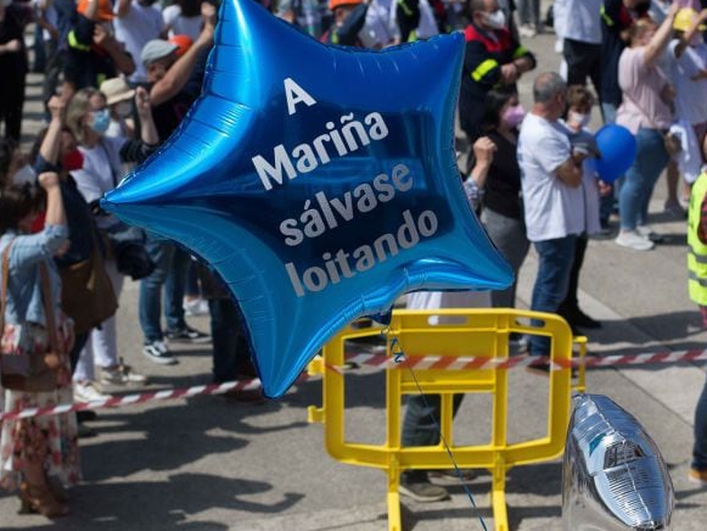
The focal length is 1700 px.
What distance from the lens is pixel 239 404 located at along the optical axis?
894 centimetres

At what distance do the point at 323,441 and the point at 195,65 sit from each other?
8.14ft

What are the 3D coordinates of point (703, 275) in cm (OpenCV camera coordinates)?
(159, 5, 772)

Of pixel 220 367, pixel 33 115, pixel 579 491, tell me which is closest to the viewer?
pixel 579 491

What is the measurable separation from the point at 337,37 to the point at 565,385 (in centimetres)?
584

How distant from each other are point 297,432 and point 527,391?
4.24 feet

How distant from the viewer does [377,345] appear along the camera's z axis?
382 inches

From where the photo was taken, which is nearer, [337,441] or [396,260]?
[396,260]

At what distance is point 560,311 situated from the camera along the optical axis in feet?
32.8

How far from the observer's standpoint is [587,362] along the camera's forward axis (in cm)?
856

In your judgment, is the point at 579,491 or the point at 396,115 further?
the point at 396,115

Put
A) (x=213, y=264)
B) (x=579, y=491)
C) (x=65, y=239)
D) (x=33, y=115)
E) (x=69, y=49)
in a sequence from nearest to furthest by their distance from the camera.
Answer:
(x=579, y=491)
(x=213, y=264)
(x=65, y=239)
(x=69, y=49)
(x=33, y=115)

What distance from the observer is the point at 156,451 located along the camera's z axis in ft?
27.7

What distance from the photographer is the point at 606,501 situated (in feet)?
11.5

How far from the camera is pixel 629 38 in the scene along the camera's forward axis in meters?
11.7

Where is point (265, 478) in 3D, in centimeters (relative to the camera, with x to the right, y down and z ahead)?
(-41, 100, 808)

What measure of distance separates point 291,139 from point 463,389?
295 cm

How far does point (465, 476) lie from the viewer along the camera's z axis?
7.98m

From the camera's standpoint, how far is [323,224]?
498cm

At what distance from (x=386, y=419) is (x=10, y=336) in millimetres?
1933

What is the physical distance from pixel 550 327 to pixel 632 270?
148 inches

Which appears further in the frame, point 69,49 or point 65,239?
point 69,49

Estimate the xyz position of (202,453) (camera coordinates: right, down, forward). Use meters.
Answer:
(-0.74, 0.92, 8.37)
